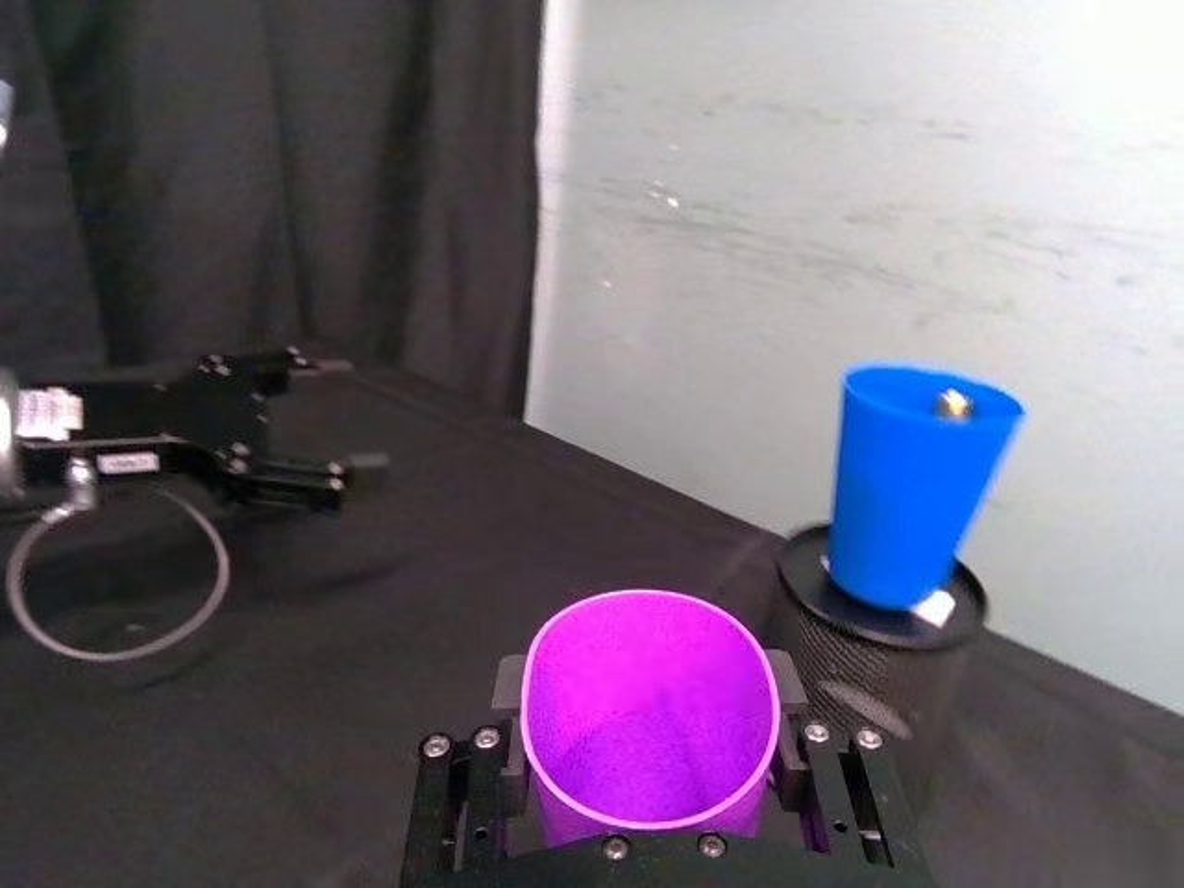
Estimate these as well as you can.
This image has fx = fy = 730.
### length the blue cup @ <914, 467> please
Use mm. Answer in a sentence.
The estimated length of the blue cup @ <914, 467> is 94 mm.

### Estimate depth: the blue cup @ <914, 467>. Use mm. Answer in a sentence.
The distance between the camera and the blue cup @ <914, 467> comes out to 249 mm.

